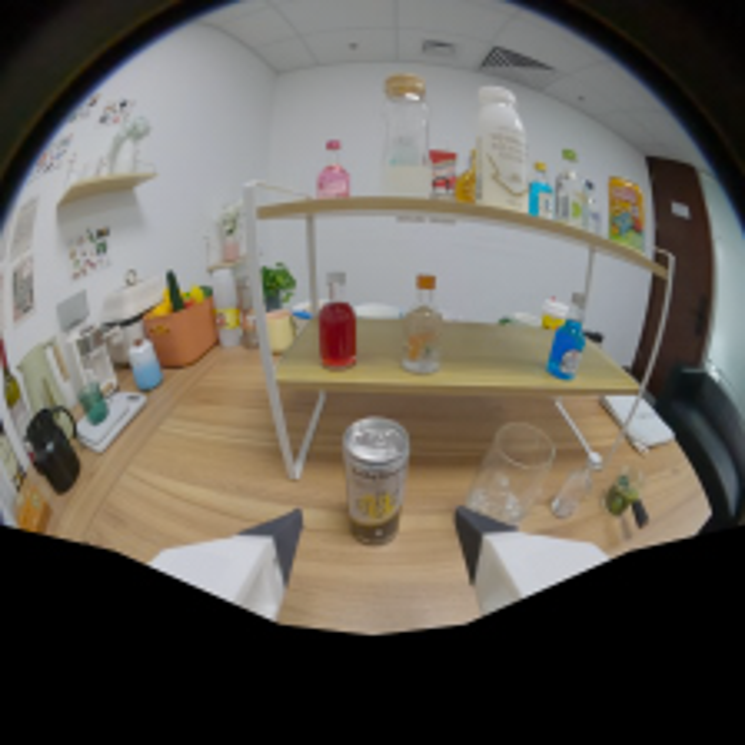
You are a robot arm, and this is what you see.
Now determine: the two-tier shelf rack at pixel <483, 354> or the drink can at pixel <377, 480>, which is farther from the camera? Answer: two-tier shelf rack
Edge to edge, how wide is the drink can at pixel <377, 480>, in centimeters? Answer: 4.6
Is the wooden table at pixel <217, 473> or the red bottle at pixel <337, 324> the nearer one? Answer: red bottle
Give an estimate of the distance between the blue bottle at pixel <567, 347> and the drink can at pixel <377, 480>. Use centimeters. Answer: 24.5
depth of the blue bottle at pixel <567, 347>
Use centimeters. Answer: 26.8
